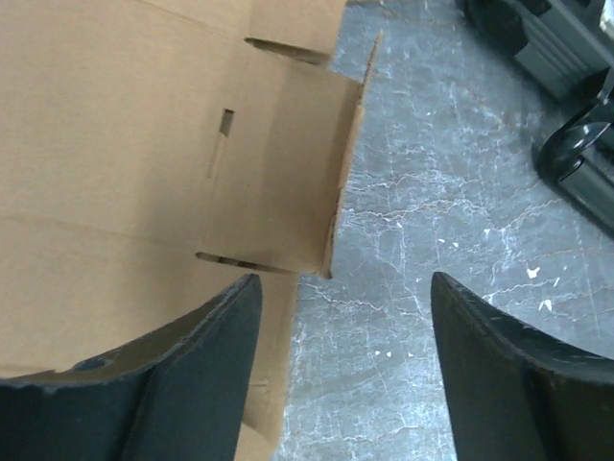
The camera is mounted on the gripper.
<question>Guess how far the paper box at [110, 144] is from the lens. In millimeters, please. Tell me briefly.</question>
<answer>164 mm.</answer>
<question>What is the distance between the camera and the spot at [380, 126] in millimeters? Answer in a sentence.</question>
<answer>That's 237 mm.</answer>
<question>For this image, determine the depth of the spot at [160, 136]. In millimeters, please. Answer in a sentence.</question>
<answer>I'd say 168 mm.</answer>
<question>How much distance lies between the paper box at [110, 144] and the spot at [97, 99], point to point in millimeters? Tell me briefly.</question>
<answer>Estimated: 17 mm.</answer>
